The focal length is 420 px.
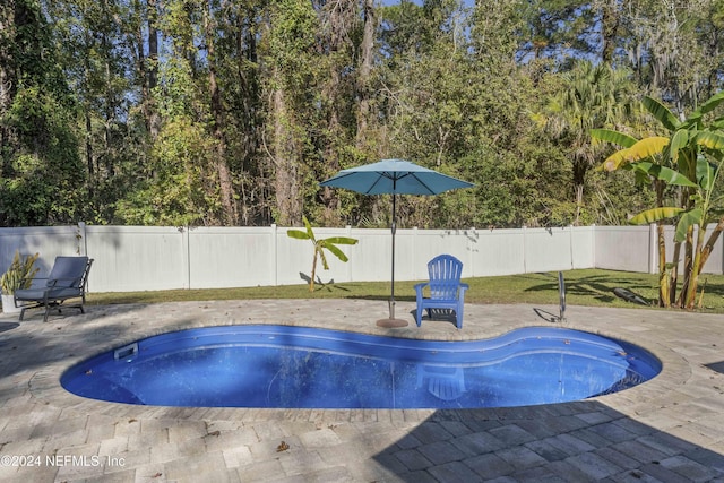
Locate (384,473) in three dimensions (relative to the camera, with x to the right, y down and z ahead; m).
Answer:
(0.15, 1.56, 2.85)

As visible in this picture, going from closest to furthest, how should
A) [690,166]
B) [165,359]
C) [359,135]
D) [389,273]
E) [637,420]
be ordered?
[637,420] → [165,359] → [690,166] → [389,273] → [359,135]

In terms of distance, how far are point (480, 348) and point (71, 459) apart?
209 inches

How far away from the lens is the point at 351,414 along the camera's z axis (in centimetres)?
384

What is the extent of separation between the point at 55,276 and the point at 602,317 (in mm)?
10604

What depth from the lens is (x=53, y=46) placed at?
13.0 metres

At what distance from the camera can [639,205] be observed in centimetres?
1972

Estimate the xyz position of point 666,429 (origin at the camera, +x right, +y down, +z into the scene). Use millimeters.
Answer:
(2514, 1548, 3492)

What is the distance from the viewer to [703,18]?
72.4ft

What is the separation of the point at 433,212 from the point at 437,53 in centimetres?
731

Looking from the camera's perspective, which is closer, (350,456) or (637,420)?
(350,456)

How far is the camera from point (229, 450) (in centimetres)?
315

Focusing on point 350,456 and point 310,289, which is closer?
point 350,456

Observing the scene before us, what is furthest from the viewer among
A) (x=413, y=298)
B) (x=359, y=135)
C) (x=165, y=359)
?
(x=359, y=135)

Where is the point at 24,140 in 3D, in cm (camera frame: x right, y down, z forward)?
(-1045, -312, 1311)

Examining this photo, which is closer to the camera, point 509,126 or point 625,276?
point 625,276

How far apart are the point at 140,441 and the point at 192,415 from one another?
51 centimetres

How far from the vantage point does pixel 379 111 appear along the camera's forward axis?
73.3 feet

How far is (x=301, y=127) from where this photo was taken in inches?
670

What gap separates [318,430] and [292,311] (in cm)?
517

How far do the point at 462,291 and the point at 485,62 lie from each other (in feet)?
51.7

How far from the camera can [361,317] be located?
803 centimetres

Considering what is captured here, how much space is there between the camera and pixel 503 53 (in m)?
20.3
